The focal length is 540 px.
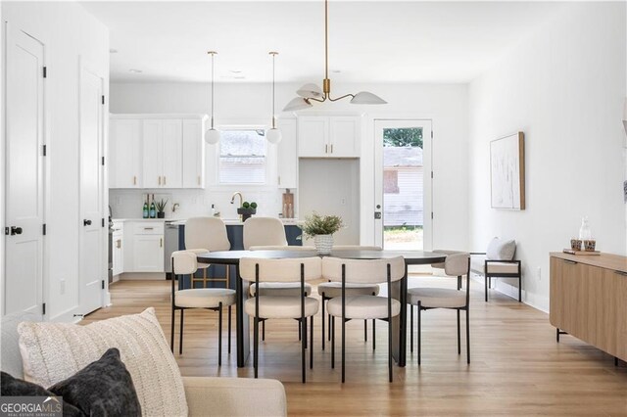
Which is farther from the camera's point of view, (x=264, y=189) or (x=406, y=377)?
(x=264, y=189)

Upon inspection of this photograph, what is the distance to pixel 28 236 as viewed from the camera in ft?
14.3

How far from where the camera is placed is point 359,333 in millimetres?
4770

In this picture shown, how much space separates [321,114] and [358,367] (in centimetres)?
544

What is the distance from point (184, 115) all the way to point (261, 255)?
501cm

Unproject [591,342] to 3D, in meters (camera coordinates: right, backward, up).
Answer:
(1.98, -3.83, -0.95)

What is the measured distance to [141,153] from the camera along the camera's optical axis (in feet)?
27.7

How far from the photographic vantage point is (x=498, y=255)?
21.7 feet

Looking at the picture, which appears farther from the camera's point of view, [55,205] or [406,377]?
[55,205]

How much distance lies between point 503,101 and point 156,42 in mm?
4543

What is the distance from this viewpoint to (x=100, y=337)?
146cm

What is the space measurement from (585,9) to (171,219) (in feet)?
19.6

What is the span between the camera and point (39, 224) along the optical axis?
4559 mm

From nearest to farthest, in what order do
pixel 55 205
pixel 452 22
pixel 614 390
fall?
1. pixel 614 390
2. pixel 55 205
3. pixel 452 22

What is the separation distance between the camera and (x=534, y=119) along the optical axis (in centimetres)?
614

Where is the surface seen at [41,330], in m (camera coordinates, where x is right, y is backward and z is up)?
(-0.68, -1.35, -0.31)

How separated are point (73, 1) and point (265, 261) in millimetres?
3625

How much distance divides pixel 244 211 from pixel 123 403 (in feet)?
18.5

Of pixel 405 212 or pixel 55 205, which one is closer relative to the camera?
pixel 55 205

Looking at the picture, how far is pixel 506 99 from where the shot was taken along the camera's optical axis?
23.2ft

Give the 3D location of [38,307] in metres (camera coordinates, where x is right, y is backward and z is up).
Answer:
(-2.34, -4.57, -0.85)

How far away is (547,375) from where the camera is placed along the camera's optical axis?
3561mm

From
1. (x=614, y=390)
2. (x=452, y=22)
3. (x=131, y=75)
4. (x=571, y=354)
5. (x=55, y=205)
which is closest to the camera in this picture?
(x=614, y=390)
